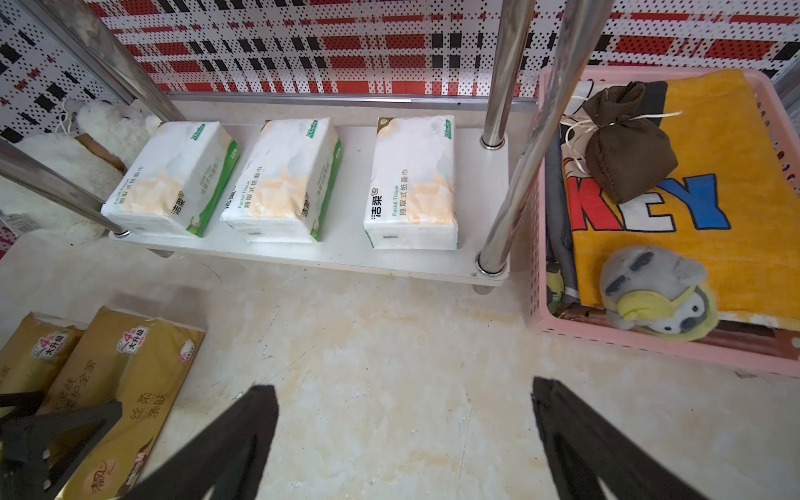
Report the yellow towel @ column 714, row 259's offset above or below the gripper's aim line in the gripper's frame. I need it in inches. down: 1.5 in
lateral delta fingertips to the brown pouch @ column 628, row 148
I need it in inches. right: 8.9 in
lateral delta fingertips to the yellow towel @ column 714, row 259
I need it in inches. right: 11.2 in
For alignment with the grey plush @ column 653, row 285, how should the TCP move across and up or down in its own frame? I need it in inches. right: 7.6 in and down: 1.3 in
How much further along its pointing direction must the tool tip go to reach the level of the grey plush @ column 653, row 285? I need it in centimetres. around 12.0 cm
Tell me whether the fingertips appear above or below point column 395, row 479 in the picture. above
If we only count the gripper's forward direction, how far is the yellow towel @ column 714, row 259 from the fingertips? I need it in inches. around 6.5 in
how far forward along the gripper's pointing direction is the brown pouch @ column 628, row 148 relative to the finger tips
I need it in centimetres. around 23.4 cm
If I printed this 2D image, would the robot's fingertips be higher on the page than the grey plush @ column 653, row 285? no
